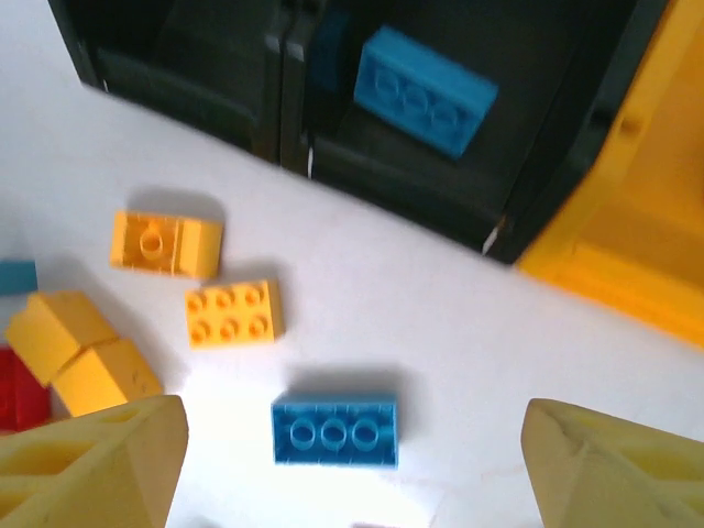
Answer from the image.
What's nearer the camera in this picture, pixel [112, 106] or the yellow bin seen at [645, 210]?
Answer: yellow bin seen at [645, 210]
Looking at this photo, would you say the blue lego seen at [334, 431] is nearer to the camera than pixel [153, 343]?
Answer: yes
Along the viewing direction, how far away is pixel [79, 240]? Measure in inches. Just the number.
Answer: 10.3
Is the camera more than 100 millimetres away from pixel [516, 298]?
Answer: yes
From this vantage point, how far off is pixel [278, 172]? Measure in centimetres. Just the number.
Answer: 24.5
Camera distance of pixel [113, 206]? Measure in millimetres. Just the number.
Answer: 259
